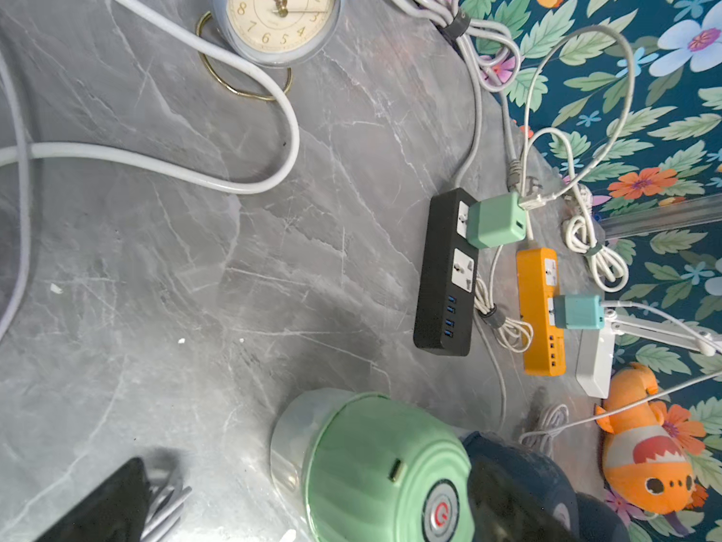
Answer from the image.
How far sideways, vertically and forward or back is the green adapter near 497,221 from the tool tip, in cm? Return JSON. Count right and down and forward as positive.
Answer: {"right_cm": 18, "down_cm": 0, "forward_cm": 24}
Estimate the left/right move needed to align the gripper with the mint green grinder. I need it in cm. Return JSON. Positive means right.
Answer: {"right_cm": 3}
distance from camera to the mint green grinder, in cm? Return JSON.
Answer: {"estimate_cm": 15}
